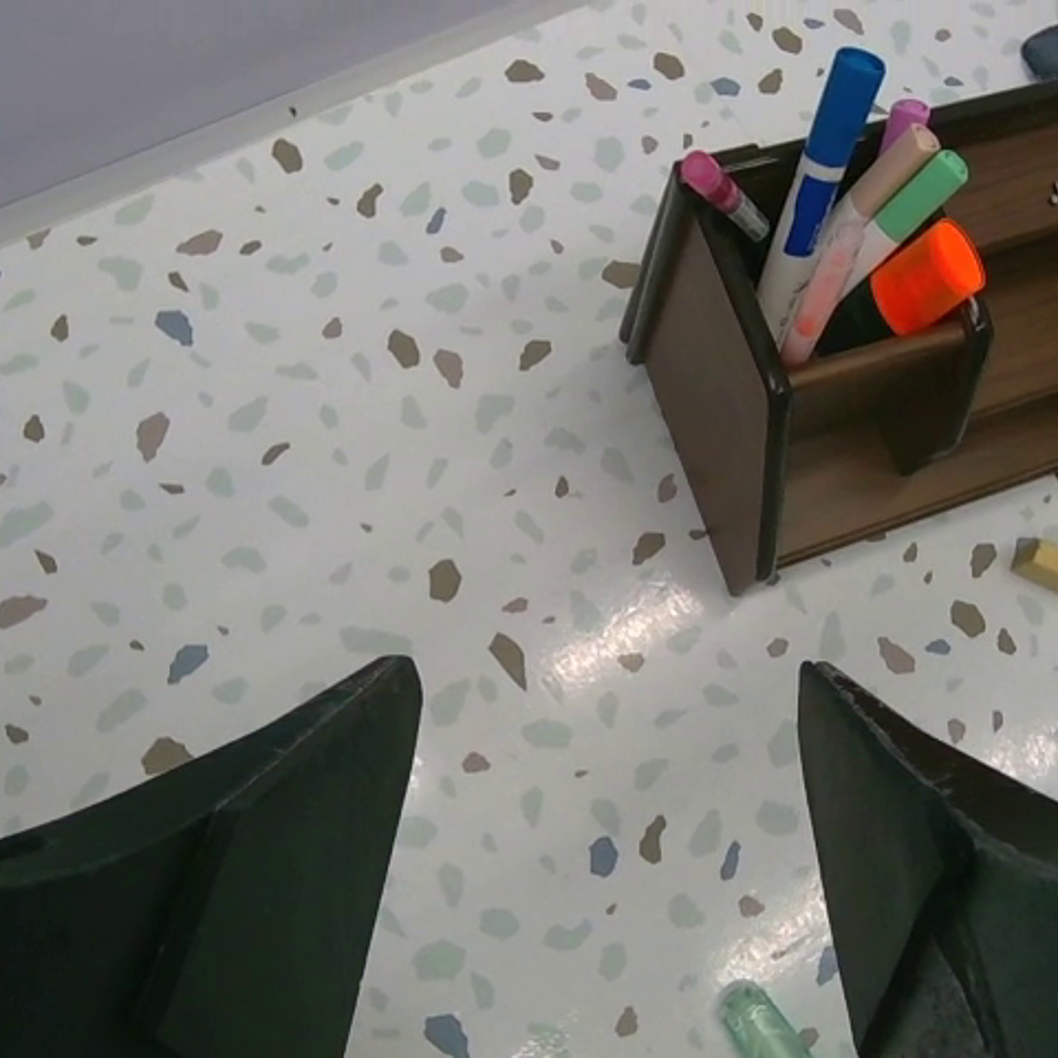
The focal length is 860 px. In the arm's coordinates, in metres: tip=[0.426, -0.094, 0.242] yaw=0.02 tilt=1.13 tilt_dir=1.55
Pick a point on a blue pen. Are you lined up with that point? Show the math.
Blue pen: at (856, 71)
Spot straight below the gripper: (583, 742)
Gap right in the image ≈ 0.073 m
Gap up in the image ≈ 0.181 m
Image right, in the arm's axes = (cos(yaw), sin(yaw)) = (cos(0.02), sin(0.02)) = (1.000, 0.020)
Image up, in the arm's axes = (-sin(yaw), cos(yaw)) = (-0.020, 1.000)
Move = gap right × image right + gap up × image up = 0.073 × (1.000, 0.020) + 0.181 × (-0.020, 1.000) = (0.069, 0.182) m
Goal = tip + move = (0.426, -0.094) + (0.069, 0.182) = (0.495, 0.088) m
Distance to move = √(0.069² + 0.182²) = 0.195 m
Lined up (within 0.02 m)? 0.195 ≥ 0.02, so no
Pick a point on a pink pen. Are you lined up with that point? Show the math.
Pink pen: at (699, 170)
Spot straight below the gripper: (583, 742)
Gap right in the image ≈ 0.028 m
Gap up in the image ≈ 0.152 m
Image right, in the arm's axes = (cos(yaw), sin(yaw)) = (cos(0.02), sin(0.02)) = (1.000, 0.020)
Image up, in the arm's axes = (-sin(yaw), cos(yaw)) = (-0.020, 1.000)
Move = gap right × image right + gap up × image up = 0.028 × (1.000, 0.020) + 0.152 × (-0.020, 1.000) = (0.025, 0.153) m
Goal = tip + move = (0.426, -0.094) + (0.025, 0.153) = (0.451, 0.059) m
Distance to move = √(0.025² + 0.153²) = 0.155 m
Lined up (within 0.02 m)? 0.155 ≥ 0.02, so no
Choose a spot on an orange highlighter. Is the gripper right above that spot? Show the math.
Orange highlighter: at (935, 274)
Spot straight below the gripper: (583, 742)
Gap right in the image ≈ 0.108 m
Gap up in the image ≈ 0.139 m
Image right, in the arm's axes = (cos(yaw), sin(yaw)) = (cos(0.02), sin(0.02)) = (1.000, 0.020)
Image up, in the arm's axes = (-sin(yaw), cos(yaw)) = (-0.020, 1.000)
Move = gap right × image right + gap up × image up = 0.108 × (1.000, 0.020) + 0.139 × (-0.020, 1.000) = (0.105, 0.141) m
Goal = tip + move = (0.426, -0.094) + (0.105, 0.141) = (0.531, 0.047) m
Distance to move = √(0.105² + 0.141²) = 0.176 m
Lined up (within 0.02 m)? 0.176 ≥ 0.02, so no
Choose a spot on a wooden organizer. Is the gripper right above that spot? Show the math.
Wooden organizer: at (895, 430)
Spot straight below the gripper: (583, 742)
Gap right in the image ≈ 0.124 m
Gap up in the image ≈ 0.121 m
Image right, in the arm's axes = (cos(yaw), sin(yaw)) = (cos(0.02), sin(0.02)) = (1.000, 0.020)
Image up, in the arm's axes = (-sin(yaw), cos(yaw)) = (-0.020, 1.000)
Move = gap right × image right + gap up × image up = 0.124 × (1.000, 0.020) + 0.121 × (-0.020, 1.000) = (0.122, 0.123) m
Goal = tip + move = (0.426, -0.094) + (0.122, 0.123) = (0.548, 0.029) m
Distance to move = √(0.122² + 0.123²) = 0.173 m
Lined up (within 0.02 m)? 0.173 ≥ 0.02, so no
